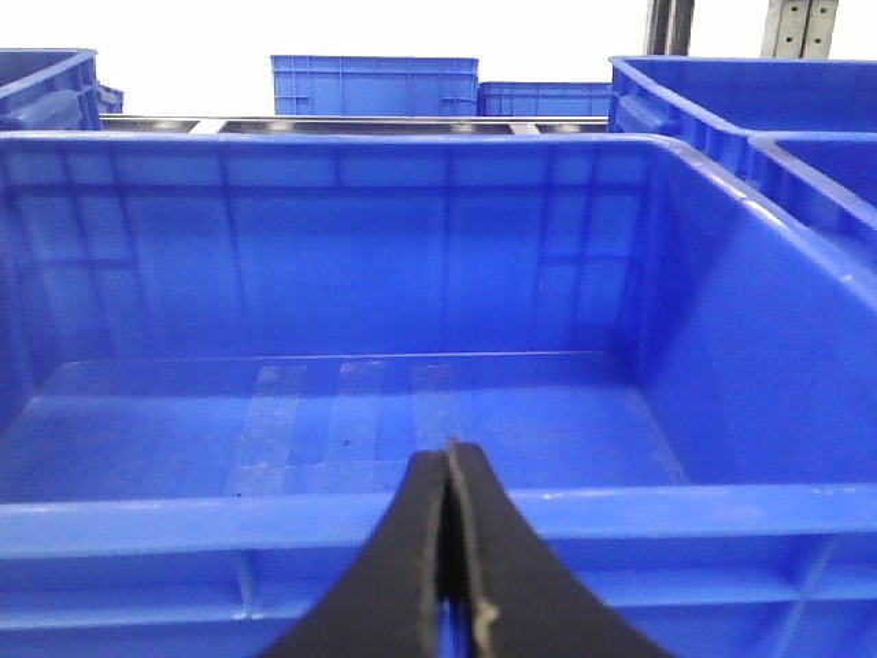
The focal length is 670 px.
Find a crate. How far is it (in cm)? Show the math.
Pixel: (311, 85)
Opposite edges: (274, 84), (475, 87)
Apparent span = √((475 − 274)² + (87 − 84)²) = 201 px
Physical span ≈ 43.0 cm
Distance = focal length × physical span / apparent span = 670 × 43.0 / 201 = 143.3 cm
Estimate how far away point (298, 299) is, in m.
0.463
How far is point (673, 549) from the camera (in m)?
0.160
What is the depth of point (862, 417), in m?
0.246
